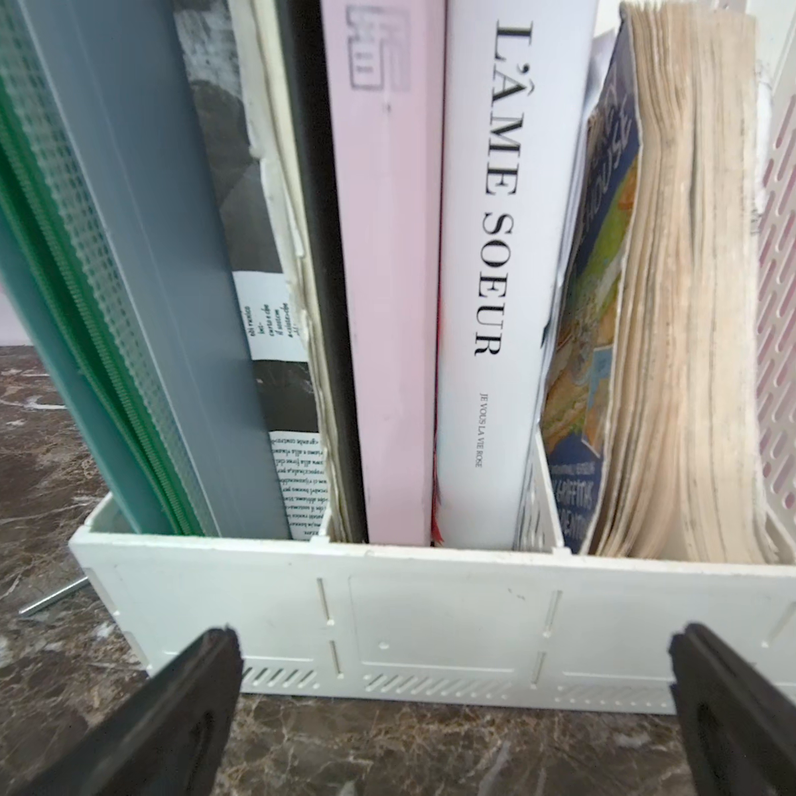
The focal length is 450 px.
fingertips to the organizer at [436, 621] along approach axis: 4.8 cm.
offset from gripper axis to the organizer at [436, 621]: 0.5 cm to the left, 5.0 cm down.
